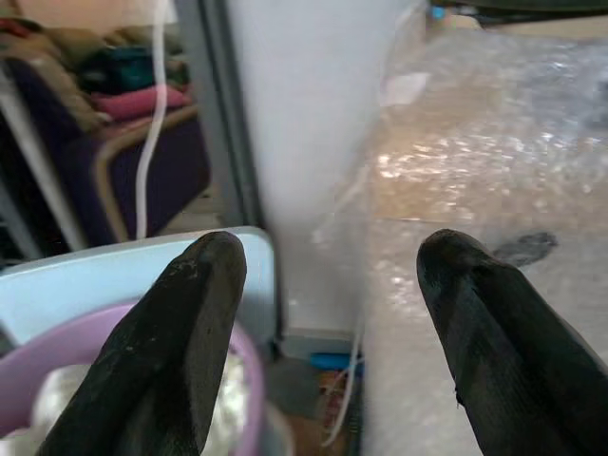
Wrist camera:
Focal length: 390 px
Work out how far the spot at pixel column 404, row 95 is from the camera's viewpoint. (in centimetres) Leave out the unit.
25.7
Check whether the distance from the camera to the spot at pixel column 173, row 267 is below 6 cm. Write 1 for yes and 0 for no.
0
I'd like to know which is nearer the camera: the spot at pixel column 467, row 108 or the spot at pixel column 315, row 47.
spot at pixel column 467, row 108
Work out how far the spot at pixel column 222, row 352 is from the camera's viewpoint. (in centimetres) Leave out the unit.
8.4
